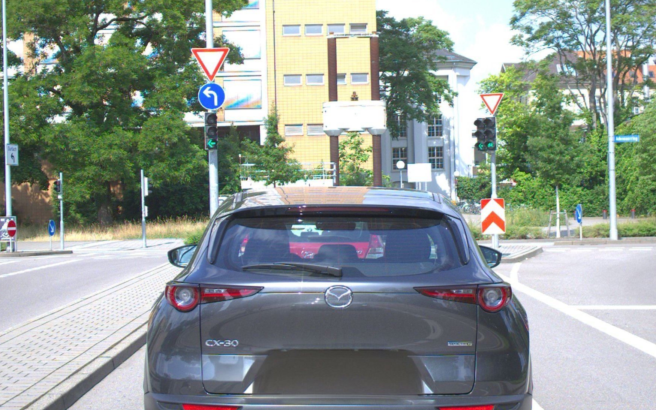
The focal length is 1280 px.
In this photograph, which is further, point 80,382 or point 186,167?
point 186,167

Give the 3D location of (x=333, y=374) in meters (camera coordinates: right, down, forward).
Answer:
(0.02, 0.71, 5.45)

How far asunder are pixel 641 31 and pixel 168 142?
31.3 meters

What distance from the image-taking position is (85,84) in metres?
65.3

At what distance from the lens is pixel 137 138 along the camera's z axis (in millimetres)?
65538

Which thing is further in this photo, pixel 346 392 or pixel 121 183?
pixel 121 183

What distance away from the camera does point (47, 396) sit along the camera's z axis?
28.9 ft

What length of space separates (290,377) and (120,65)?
61164 mm

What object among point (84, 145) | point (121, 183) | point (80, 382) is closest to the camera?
point (80, 382)

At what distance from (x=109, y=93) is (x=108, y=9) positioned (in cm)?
1633

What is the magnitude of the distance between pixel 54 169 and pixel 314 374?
61.8 metres

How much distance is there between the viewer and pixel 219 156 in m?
74.4

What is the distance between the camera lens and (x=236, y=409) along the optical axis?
5.31 metres

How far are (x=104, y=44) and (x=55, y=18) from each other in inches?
109

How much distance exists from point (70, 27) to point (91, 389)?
57940 mm

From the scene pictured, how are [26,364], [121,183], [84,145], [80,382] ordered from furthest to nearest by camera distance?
[121,183] → [84,145] → [26,364] → [80,382]

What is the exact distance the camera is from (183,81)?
68210 mm

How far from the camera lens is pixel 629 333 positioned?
13865 millimetres

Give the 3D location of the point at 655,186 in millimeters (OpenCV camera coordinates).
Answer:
(15439, -876, 60514)

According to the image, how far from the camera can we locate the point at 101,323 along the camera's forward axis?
44.9 feet

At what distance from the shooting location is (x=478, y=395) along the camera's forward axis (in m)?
5.39

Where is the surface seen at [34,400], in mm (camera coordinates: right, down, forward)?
(-1971, 1307, 8630)

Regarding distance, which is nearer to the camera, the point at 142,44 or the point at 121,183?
the point at 142,44
